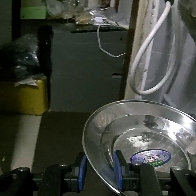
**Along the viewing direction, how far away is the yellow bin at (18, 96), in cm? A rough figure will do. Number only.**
156

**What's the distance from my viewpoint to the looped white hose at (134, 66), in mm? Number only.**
596

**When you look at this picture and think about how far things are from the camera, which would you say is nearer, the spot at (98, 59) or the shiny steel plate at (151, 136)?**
shiny steel plate at (151, 136)

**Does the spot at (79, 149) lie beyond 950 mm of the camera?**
Nope

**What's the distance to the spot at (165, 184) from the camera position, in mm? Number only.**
87

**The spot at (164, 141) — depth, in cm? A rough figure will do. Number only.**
20

